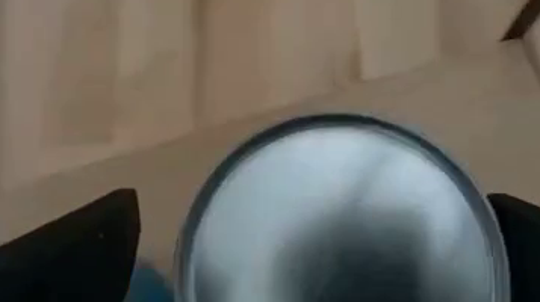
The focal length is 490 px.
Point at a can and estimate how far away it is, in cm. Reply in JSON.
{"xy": [344, 286], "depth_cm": 9.6}
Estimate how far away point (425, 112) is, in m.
0.212
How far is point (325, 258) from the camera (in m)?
0.098
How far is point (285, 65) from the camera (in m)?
0.270
